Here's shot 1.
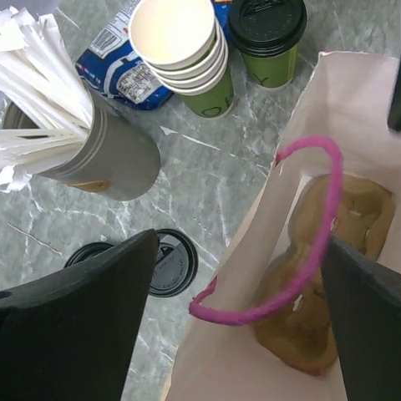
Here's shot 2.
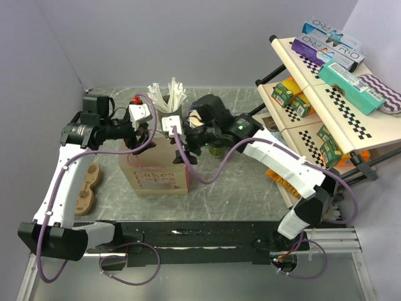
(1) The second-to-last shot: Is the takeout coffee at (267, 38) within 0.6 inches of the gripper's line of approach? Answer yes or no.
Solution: no
